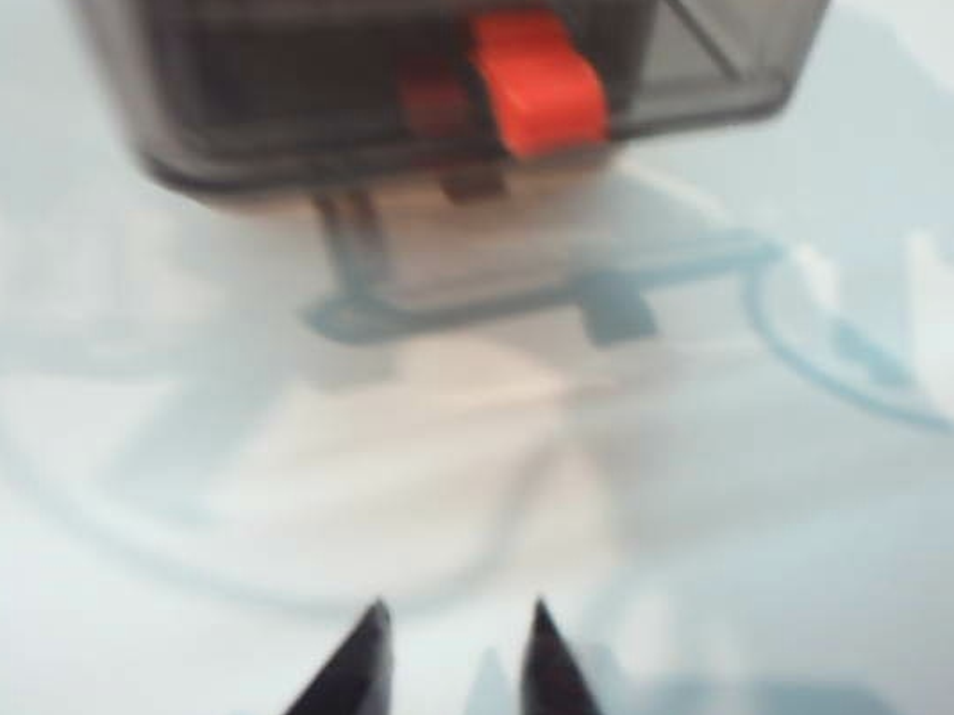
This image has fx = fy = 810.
the drawer near (x=472, y=42) along-axis offset from the gripper tips (cm)	8.3
the drawer near (x=472, y=42) vertical displacement from gripper boresight, wrist camera (cm; count down as positive)	-5.1
